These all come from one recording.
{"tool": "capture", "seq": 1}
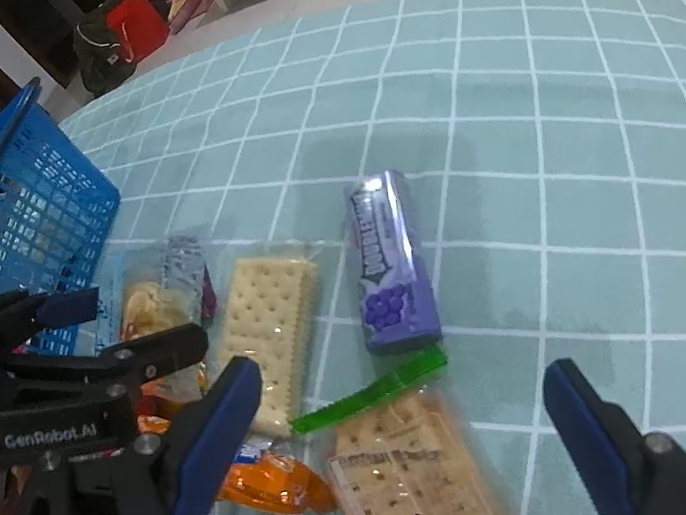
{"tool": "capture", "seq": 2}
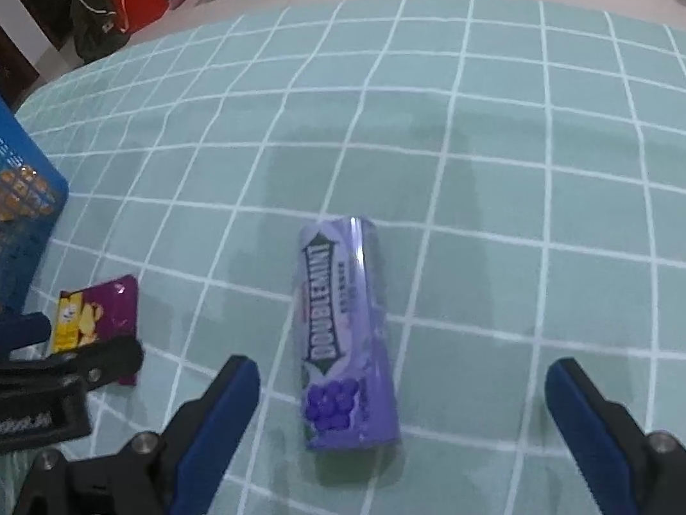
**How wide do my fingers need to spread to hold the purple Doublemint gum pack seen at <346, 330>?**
3.0cm

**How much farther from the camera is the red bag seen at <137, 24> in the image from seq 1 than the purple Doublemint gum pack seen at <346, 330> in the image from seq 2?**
114.6cm

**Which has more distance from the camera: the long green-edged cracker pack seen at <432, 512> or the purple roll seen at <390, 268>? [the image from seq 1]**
the purple roll

